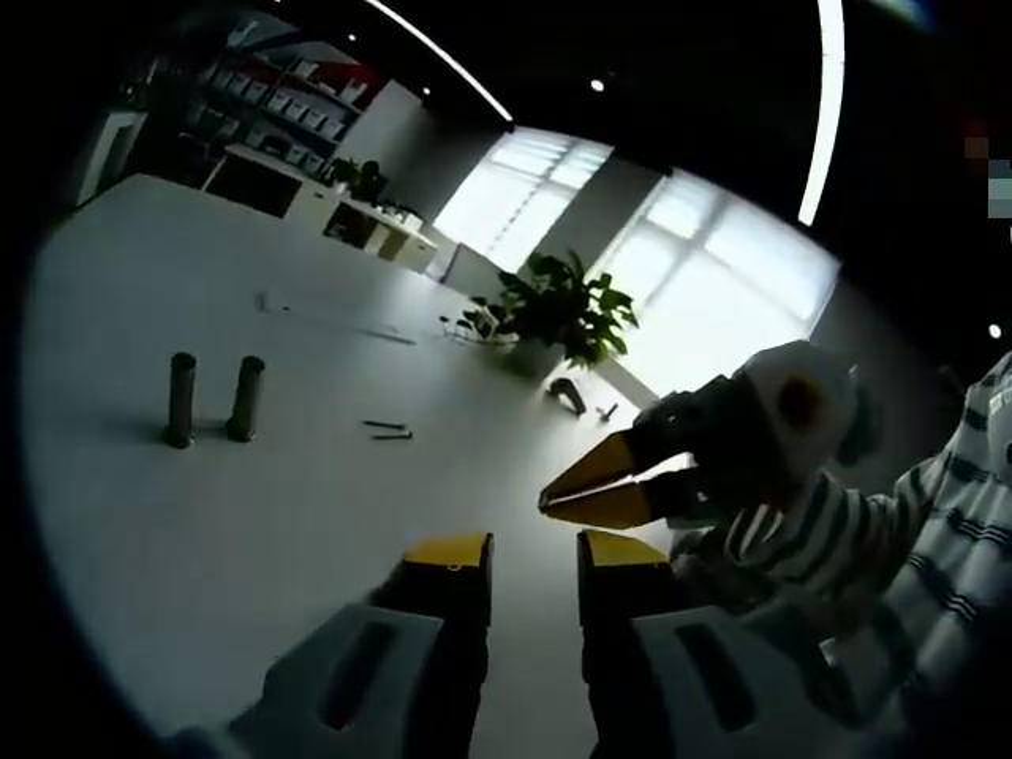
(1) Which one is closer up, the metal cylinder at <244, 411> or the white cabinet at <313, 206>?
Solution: The metal cylinder, by the look of it.
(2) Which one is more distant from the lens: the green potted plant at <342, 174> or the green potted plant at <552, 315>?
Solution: The green potted plant at <342, 174> is the more distant one.
